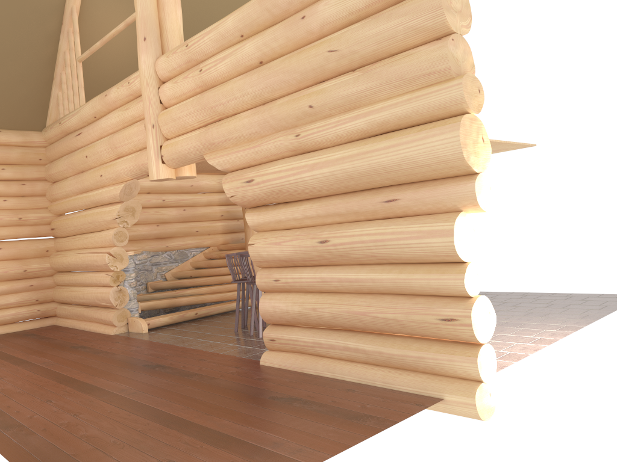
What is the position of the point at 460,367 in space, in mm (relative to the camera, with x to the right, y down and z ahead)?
(1323, 1192, 4647)

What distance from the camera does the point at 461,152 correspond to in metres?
4.48

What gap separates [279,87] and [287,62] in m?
0.32

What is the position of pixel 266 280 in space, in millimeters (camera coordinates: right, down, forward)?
(-511, 607, 6522)

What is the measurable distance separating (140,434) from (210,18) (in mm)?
10937

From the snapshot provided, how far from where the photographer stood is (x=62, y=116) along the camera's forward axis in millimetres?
11698

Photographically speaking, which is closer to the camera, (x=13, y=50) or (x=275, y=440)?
(x=275, y=440)

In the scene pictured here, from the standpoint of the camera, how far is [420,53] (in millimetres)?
4759

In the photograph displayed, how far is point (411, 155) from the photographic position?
4.82m

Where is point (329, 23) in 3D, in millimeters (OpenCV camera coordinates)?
(226, -2201, 5648)

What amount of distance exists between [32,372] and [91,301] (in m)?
3.31

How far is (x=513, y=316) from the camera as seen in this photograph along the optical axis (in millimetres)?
8180

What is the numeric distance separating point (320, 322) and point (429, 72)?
2.85 metres

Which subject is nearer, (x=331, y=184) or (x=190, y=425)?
(x=190, y=425)

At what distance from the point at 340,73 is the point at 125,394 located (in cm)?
415

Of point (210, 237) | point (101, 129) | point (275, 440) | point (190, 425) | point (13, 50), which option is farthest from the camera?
point (210, 237)

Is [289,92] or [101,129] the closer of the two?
[289,92]

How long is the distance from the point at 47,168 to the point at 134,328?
4.57 meters

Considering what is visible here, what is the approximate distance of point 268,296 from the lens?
656 centimetres

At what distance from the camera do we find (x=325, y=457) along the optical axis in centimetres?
371

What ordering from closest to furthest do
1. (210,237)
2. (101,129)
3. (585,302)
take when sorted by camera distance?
1. (585,302)
2. (101,129)
3. (210,237)

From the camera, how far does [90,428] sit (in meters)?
4.78

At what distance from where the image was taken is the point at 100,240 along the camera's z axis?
33.7 ft
